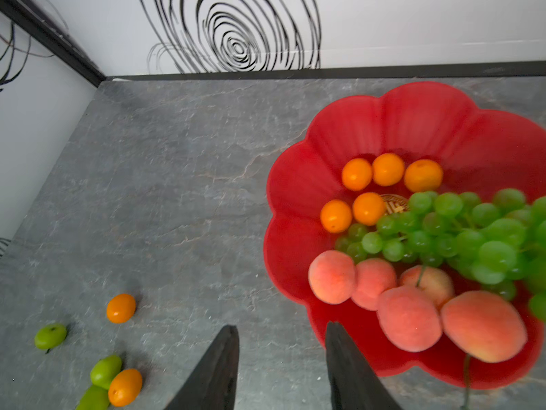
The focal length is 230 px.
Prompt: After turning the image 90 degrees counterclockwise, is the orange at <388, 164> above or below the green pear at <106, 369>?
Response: above

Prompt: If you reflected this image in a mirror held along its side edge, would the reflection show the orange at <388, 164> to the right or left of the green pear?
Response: left

